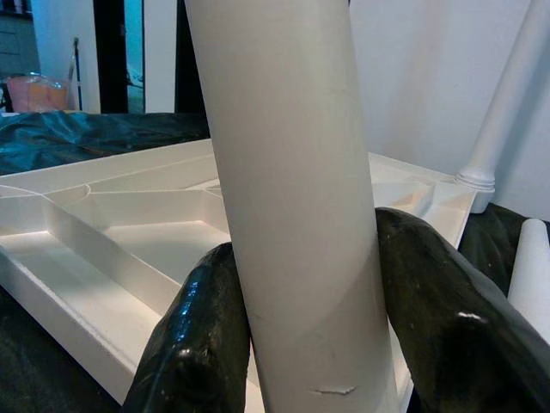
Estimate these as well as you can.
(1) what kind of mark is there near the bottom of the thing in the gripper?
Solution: a small scratch or nick
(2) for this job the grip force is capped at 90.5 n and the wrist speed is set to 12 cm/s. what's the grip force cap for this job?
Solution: the grip force is capped at 90.5 n.
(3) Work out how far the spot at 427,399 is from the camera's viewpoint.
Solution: About 6.4 centimeters.
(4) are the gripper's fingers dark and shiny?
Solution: yes, they are
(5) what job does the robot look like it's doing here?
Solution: putting together or taking apart a white table
